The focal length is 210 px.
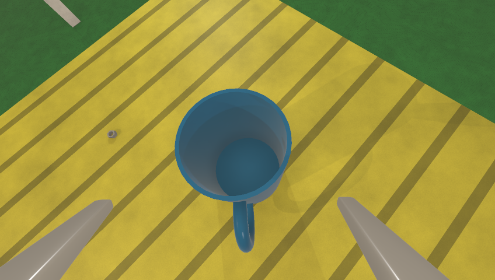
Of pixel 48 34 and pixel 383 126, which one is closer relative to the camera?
pixel 383 126

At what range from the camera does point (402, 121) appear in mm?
242

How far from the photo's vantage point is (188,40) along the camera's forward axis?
315mm

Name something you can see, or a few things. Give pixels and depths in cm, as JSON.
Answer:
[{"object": "nut", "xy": [110, 133], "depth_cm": 27.5}, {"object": "mug", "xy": [234, 152], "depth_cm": 24.7}]

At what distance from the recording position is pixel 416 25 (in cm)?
108.9

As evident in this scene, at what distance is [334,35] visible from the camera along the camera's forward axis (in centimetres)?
29.1

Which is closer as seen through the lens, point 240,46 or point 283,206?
point 283,206

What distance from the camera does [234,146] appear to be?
9.81 inches

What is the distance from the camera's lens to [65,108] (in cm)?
29.7

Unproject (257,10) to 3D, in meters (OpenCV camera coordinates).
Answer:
(0.016, -0.201, 0.320)

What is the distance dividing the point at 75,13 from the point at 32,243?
69.17 inches

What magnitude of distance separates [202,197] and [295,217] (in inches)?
4.17

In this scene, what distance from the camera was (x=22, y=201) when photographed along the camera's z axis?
259 mm

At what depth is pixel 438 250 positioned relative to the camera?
0.199 m

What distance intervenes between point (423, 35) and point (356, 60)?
1.182 metres

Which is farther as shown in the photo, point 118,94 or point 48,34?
point 48,34

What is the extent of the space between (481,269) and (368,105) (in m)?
0.186

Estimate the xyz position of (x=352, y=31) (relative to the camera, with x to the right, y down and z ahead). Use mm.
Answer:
(566, -592, 1118)
